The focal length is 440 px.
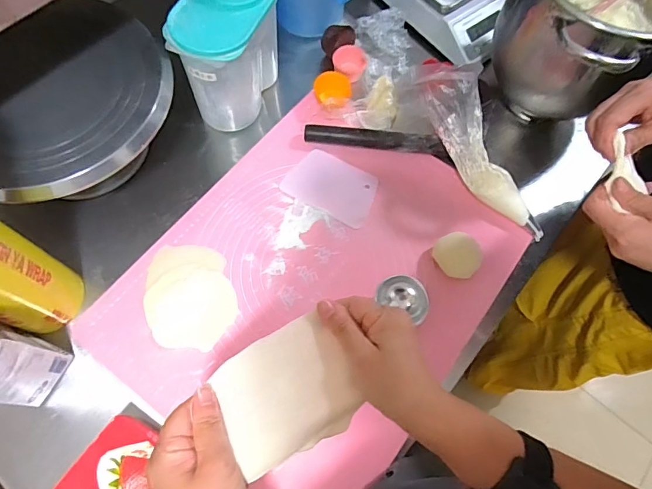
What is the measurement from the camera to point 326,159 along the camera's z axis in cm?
64.3

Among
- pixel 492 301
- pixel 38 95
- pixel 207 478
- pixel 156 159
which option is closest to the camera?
pixel 207 478

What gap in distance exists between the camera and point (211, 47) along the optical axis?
521 mm

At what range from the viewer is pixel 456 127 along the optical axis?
612 millimetres

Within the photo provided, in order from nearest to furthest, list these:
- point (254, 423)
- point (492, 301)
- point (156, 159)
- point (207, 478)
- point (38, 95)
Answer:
point (207, 478) → point (254, 423) → point (38, 95) → point (492, 301) → point (156, 159)

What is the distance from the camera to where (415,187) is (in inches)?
24.94

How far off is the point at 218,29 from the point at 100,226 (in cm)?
29.7

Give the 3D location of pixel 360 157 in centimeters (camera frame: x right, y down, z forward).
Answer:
(5.0, -12.9, 64.6)

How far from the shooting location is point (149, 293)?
21.70 inches

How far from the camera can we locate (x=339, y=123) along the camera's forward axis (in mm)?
653

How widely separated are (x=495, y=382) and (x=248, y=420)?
0.956 meters

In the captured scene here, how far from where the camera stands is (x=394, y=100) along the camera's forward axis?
0.680 m

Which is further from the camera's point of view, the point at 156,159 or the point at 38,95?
the point at 156,159

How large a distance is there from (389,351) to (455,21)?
2.042ft

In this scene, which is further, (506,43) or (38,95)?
(506,43)

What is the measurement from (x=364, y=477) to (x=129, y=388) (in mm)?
294

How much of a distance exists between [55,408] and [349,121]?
0.530m

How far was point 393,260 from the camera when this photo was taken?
0.588 m

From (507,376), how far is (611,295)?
19.28 inches

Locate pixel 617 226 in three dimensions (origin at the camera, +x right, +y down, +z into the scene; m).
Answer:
(0.268, -0.016, 0.402)

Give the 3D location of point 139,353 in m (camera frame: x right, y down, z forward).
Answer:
(-0.225, 0.131, 0.526)

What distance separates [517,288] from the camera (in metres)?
0.587

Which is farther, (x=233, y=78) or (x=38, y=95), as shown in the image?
(x=233, y=78)
